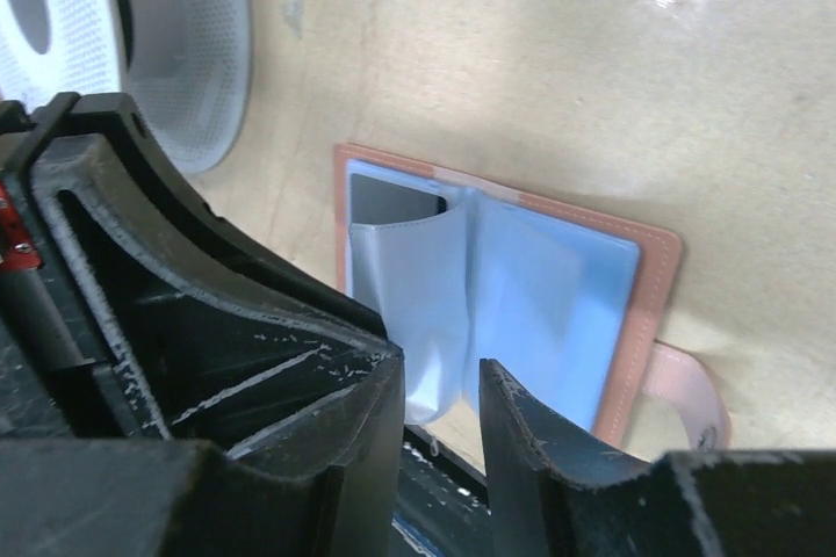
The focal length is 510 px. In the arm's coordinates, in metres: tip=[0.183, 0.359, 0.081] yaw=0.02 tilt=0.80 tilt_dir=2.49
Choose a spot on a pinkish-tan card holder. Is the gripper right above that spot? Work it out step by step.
Pinkish-tan card holder: pixel (646, 304)
Going straight down, the gripper lands at: (542, 310)
Gap right in the picture ≈ 0.036 m
Gap up in the picture ≈ 0.009 m
Picture right, in the arm's axes = (cos(yaw), sin(yaw)) = (cos(0.02), sin(0.02)) = (1.000, 0.020)
Picture up, in the arm's axes = (-sin(yaw), cos(yaw)) = (-0.020, 1.000)
Move = gap right × picture right + gap up × picture up = 0.036 × (1.000, 0.020) + 0.009 × (-0.020, 1.000) = (0.036, 0.010) m
New position = tip + move = (0.183, 0.359) + (0.036, 0.010) = (0.219, 0.369) m
Length of the move = √(0.036² + 0.010²) = 0.037 m
Lined up (within 0.02 m)? 0.037 ≥ 0.02, so no
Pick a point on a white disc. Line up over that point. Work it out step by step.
White disc: pixel (182, 82)
Going straight down, the gripper lands at: (542, 310)
Gap right in the picture ≈ -0.246 m
Gap up in the picture ≈ 0.086 m
Picture right, in the arm's axes = (cos(yaw), sin(yaw)) = (cos(0.02), sin(0.02)) = (1.000, 0.020)
Picture up, in the arm's axes = (-sin(yaw), cos(yaw)) = (-0.020, 1.000)
Move = gap right × picture right + gap up × picture up = -0.246 × (1.000, 0.020) + 0.086 × (-0.020, 1.000) = (-0.248, 0.081) m
New position = tip + move = (0.183, 0.359) + (-0.248, 0.081) = (-0.065, 0.440) m
Length of the move = √((-0.248)² + 0.081²) = 0.261 m
Lined up already (within 0.02 m)? 0.261 ≥ 0.02, so no
